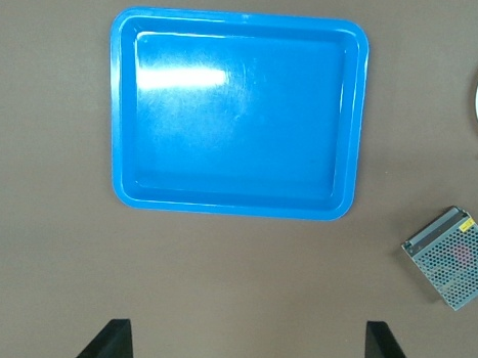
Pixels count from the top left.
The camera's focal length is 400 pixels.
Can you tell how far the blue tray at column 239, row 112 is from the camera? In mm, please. 554mm
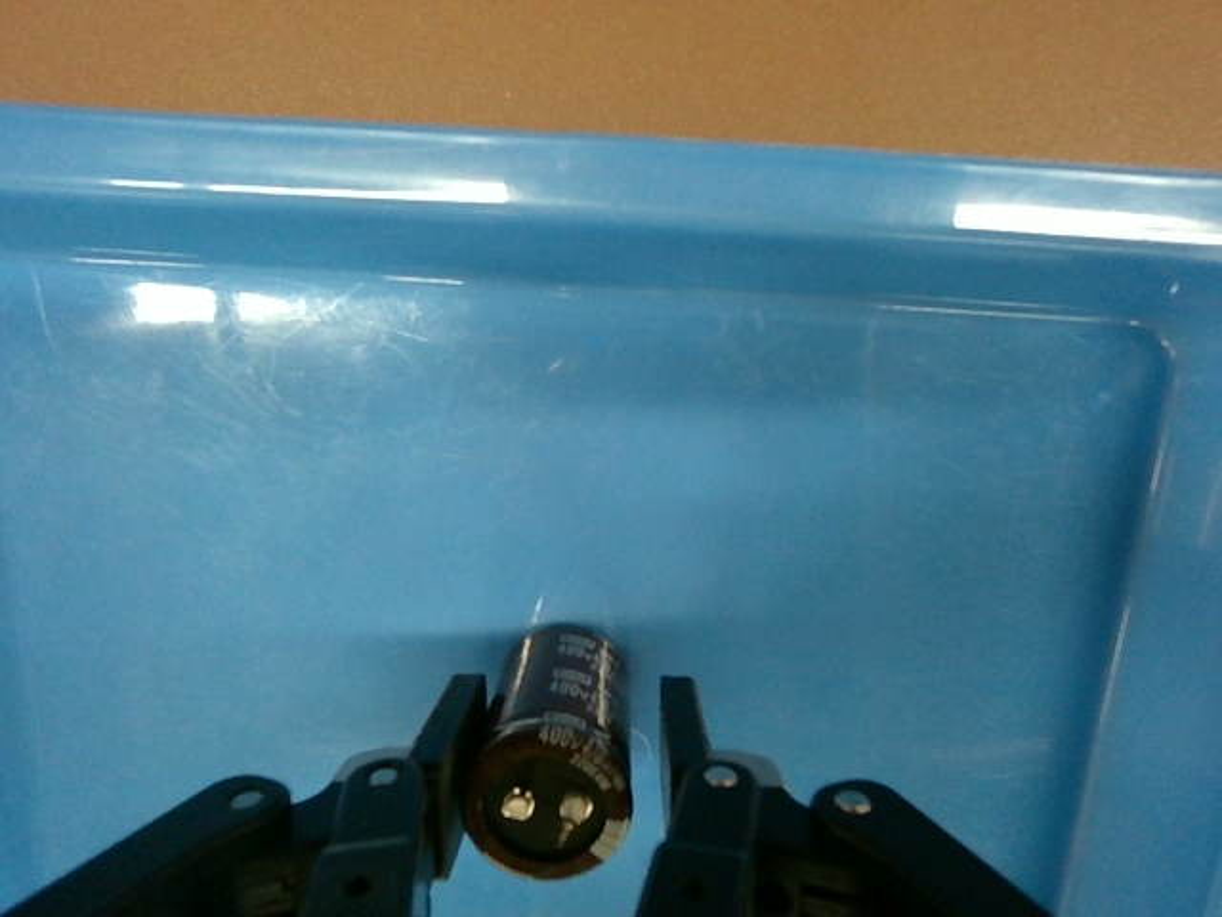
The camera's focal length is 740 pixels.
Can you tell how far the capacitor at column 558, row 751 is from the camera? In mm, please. 126mm
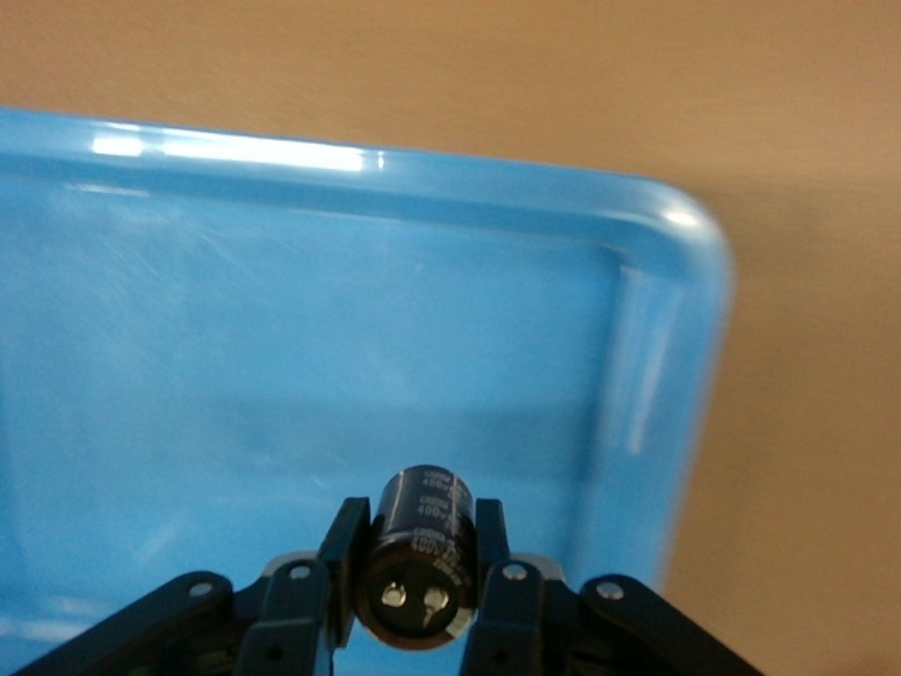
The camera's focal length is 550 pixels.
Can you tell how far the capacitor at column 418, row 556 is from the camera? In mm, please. 127mm
